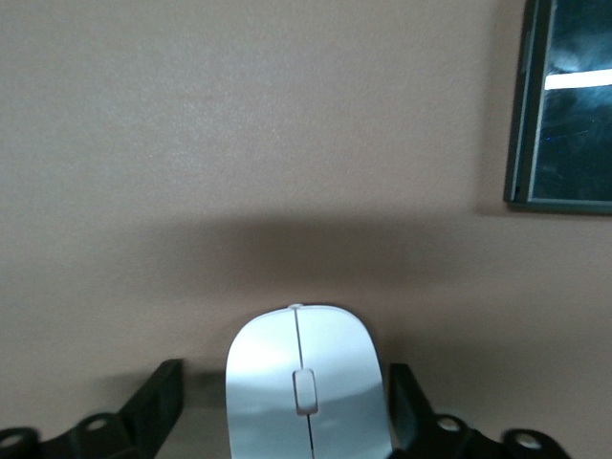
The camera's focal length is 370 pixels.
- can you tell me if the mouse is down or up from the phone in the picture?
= down
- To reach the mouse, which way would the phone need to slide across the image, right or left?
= left
